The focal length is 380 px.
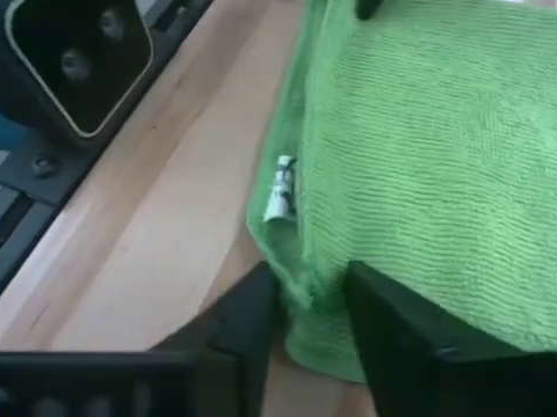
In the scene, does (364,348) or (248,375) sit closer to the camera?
(248,375)

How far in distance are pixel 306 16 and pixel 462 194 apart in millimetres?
94

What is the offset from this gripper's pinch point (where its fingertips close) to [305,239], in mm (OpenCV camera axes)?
(-1, -10, 3)

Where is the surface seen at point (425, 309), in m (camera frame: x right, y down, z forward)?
(0.029, 0.020, 0.074)

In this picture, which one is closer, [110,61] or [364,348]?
[364,348]

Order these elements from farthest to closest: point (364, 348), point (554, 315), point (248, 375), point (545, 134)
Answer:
point (545, 134) → point (554, 315) → point (364, 348) → point (248, 375)

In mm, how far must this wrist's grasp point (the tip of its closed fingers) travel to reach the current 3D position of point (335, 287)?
8

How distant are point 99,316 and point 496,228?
12.2cm

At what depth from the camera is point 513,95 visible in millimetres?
143

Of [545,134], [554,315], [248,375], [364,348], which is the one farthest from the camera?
[545,134]

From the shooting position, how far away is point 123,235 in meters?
0.113

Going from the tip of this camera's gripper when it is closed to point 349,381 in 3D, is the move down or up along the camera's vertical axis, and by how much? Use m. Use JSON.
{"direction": "down", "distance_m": 0.027}

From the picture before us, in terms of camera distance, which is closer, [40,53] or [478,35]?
[40,53]

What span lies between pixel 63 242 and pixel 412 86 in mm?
133

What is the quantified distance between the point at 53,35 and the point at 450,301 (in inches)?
5.19

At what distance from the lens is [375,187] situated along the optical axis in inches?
4.92

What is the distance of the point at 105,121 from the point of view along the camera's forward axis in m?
0.129

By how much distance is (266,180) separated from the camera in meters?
0.124

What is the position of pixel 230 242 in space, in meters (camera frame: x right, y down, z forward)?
(-0.015, 0.010, 0.115)

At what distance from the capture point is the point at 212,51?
14.8 cm

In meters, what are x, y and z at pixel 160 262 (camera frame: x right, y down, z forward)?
(-0.035, 0.016, 0.111)

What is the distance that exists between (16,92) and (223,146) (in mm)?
60

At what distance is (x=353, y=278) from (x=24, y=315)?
9.0 cm

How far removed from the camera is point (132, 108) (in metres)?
0.134

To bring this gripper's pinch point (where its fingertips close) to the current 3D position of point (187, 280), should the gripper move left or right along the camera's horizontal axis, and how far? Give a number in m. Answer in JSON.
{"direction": "left", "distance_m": 0.036}

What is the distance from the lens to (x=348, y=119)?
13.7cm

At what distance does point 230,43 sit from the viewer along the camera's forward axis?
150 mm
